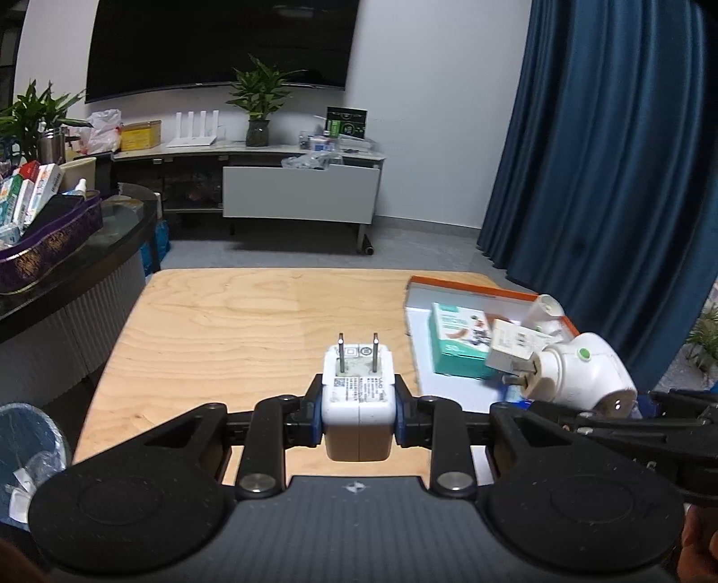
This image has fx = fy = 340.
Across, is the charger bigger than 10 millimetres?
Yes.

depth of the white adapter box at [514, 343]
About 320 millimetres.

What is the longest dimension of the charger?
About 51 millimetres.

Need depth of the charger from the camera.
About 132 millimetres.

